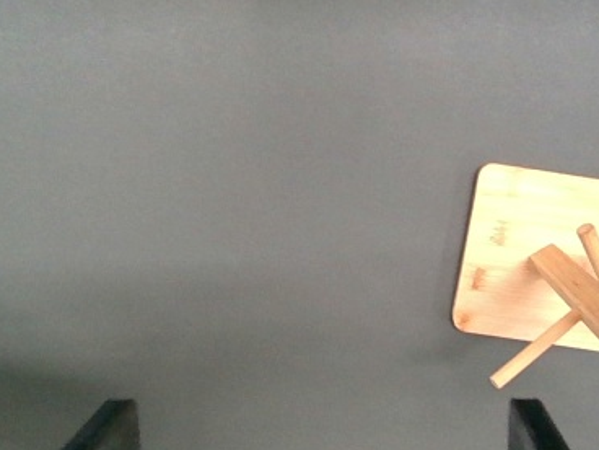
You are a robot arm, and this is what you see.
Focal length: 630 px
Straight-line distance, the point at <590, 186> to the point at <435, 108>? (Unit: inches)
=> 6.2 in
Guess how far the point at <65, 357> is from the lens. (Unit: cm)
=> 64.9 cm
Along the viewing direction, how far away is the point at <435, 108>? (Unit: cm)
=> 56.3 cm
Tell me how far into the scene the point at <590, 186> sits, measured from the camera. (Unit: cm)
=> 55.3 cm
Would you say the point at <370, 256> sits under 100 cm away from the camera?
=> Yes
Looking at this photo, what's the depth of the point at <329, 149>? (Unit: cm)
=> 58.1 cm
